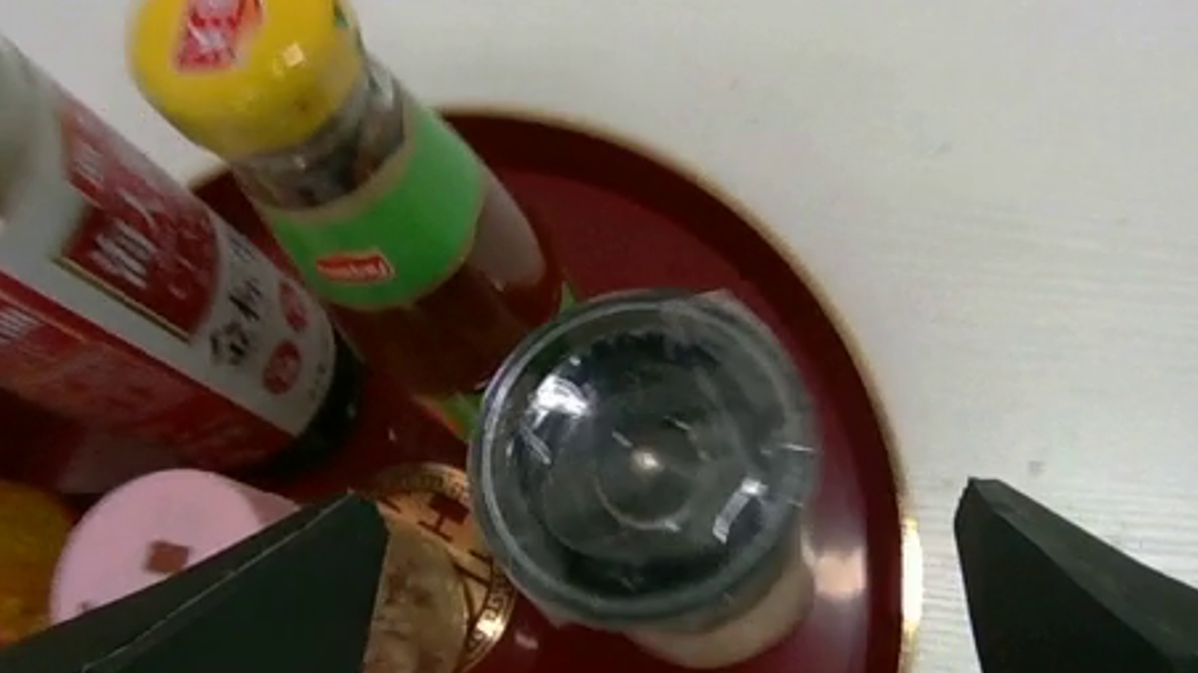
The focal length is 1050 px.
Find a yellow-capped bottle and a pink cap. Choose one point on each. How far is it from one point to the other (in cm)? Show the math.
Yellow-capped bottle: pixel (428, 266), depth ~ 20.1 cm
Pink cap: pixel (163, 523), depth ~ 21.8 cm
Gap in the image plane ~ 8.0 cm
Depth gap = 21.8 - 20.1 = 1.7 cm
Straight-line distance = sqrt(gap in the image plane**2 + depth gap**2) = sqrt(8.0**2 + 1.7**2) = 8.2 cm
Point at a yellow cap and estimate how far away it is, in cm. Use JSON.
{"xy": [247, 46], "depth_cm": 15.3}
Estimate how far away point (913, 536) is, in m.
0.283
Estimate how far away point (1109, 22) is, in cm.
35.9
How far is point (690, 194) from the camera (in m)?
0.329
